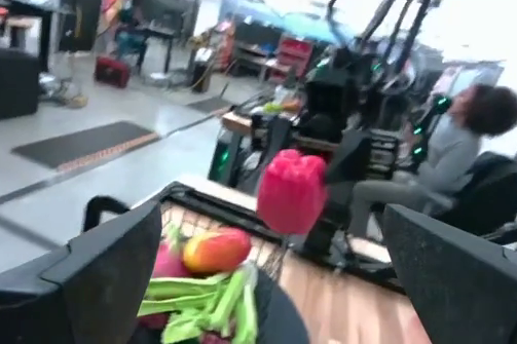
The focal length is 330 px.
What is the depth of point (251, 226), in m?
0.749
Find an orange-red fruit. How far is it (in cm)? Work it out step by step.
Location: (216, 252)
Endpoints: (183, 251), (249, 251)
Apparent size = 249 - 183 = 66 px
Real size ≈ 9.8 cm
Depth = focal length * real size / apparent size = 330 * 9.8 / 66 = 49.0 cm
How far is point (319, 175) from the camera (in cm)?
32.2
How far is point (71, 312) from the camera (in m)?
0.060
